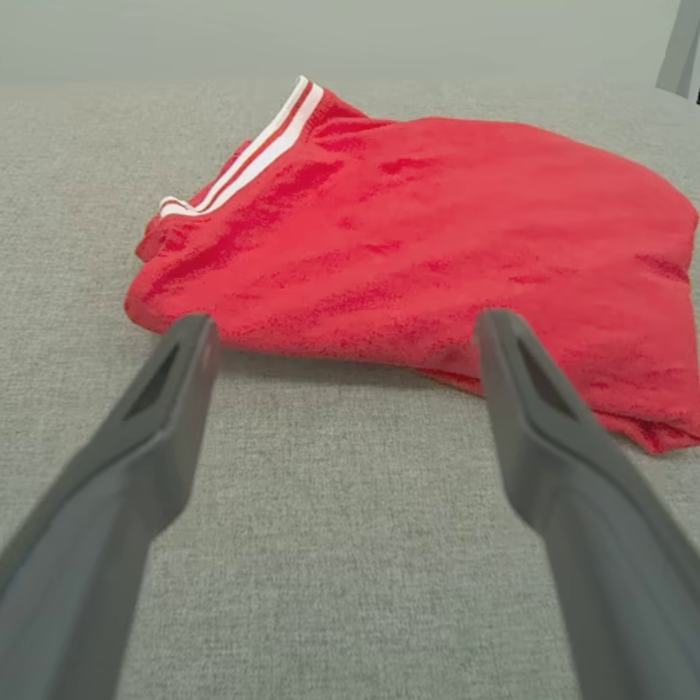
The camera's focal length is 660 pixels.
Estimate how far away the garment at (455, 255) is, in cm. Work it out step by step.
Physical size ≈ 18.9 cm
Edges: (198, 193), (690, 313)
Size in the image = √((690 - 198)² + (313 - 193)²) = 506 px
Distance = focal length × physical size / size in the image = 660 × 18.9 / 506 = 24.7 cm
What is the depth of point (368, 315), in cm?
22.4
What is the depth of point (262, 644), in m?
0.176
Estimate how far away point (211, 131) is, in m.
0.371
